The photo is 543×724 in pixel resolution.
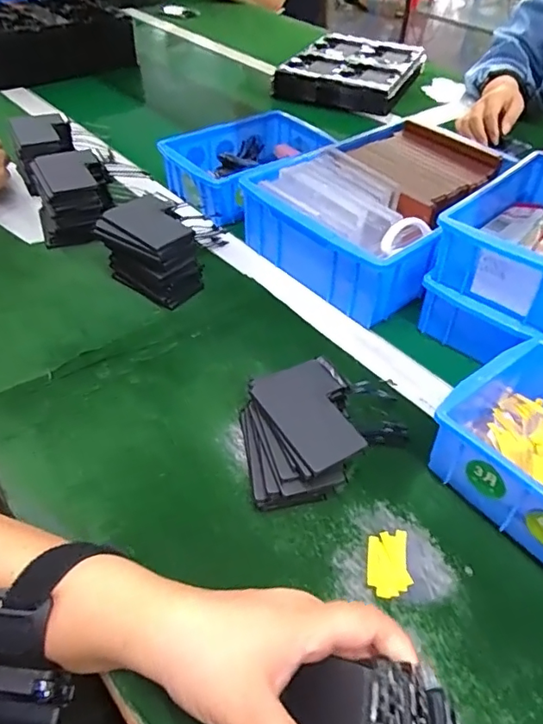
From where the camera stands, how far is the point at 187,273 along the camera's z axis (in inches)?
20.02

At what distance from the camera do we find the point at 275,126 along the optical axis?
2.407 feet

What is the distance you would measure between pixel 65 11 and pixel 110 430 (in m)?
0.975

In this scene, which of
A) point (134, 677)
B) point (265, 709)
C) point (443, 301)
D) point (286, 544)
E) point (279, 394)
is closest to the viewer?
point (265, 709)

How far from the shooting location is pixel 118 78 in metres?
0.992

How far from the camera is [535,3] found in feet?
2.963

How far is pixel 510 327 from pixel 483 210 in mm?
123

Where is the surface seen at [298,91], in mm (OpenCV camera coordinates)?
(48, -481, 927)

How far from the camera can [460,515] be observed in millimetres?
374

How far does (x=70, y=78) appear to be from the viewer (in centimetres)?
98.2

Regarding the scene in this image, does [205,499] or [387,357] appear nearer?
[205,499]

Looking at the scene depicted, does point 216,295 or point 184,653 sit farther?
point 216,295

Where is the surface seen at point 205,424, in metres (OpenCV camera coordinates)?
(-0.053, 0.050, 0.417)

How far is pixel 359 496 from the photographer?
1.239 feet

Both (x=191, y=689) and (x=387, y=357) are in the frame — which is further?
(x=387, y=357)

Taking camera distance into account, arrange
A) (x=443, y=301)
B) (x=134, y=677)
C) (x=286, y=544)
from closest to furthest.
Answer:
(x=134, y=677), (x=286, y=544), (x=443, y=301)

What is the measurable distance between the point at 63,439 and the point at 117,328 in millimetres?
127

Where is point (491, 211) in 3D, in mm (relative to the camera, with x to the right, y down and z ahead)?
(209, -142, 493)

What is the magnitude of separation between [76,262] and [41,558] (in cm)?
37.8

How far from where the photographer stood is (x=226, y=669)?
23.4 centimetres

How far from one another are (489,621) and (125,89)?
1053mm

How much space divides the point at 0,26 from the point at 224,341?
2.677 ft

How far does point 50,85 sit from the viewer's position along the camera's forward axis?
0.992 meters
